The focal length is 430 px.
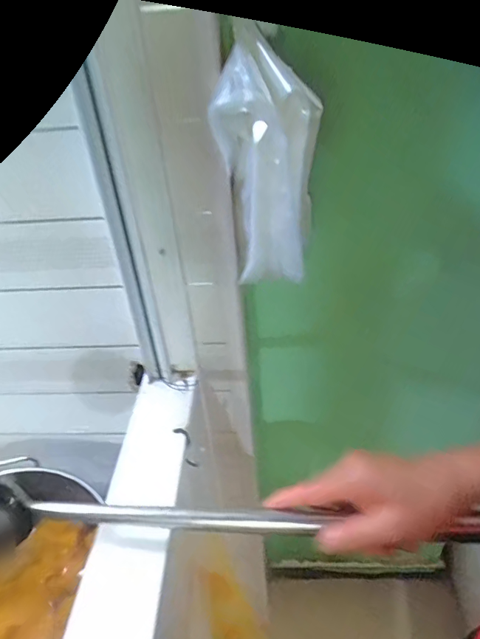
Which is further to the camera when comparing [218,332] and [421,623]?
[421,623]

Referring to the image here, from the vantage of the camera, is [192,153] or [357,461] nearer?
[357,461]

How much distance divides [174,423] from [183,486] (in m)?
0.121

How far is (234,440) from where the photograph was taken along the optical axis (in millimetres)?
754

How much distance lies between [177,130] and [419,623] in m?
1.468

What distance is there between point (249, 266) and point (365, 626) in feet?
4.102

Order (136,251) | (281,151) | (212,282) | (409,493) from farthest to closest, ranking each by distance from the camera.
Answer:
(212,282), (136,251), (281,151), (409,493)

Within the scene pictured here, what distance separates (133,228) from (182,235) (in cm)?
6.0

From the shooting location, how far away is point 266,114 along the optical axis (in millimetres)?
419

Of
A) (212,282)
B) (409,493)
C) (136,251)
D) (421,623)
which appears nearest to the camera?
(409,493)

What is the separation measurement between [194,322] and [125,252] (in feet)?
0.496

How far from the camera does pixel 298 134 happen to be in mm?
432

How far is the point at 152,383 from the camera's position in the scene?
0.627 meters

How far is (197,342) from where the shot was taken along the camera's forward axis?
2.092 feet

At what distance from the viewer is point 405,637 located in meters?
1.256

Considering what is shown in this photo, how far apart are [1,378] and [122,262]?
0.373 m

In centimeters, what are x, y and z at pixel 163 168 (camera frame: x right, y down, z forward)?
(-8.4, -16.6, 47.7)

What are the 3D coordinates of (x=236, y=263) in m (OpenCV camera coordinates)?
(-0.004, -0.074, 0.564)

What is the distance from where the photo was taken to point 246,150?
456 millimetres

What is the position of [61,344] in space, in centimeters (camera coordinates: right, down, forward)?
(-27.9, 4.0, 67.7)

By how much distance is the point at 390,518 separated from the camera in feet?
1.027

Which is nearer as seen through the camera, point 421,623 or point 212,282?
point 212,282

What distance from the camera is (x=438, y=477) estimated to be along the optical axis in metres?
0.308
